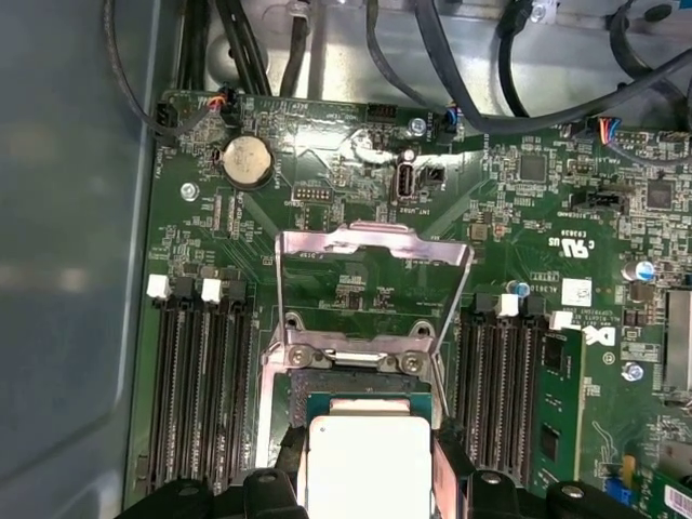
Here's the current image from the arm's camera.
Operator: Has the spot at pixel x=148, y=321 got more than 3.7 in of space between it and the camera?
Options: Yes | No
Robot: Yes
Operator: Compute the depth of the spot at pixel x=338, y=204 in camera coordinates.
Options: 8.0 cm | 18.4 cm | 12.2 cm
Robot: 18.4 cm
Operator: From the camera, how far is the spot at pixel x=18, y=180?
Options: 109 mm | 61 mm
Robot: 109 mm
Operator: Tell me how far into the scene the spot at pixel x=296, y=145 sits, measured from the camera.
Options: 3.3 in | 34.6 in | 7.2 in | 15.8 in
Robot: 7.2 in
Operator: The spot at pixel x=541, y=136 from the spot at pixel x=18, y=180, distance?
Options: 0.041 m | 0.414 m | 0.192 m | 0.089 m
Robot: 0.192 m
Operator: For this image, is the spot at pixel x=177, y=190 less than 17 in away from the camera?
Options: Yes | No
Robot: Yes
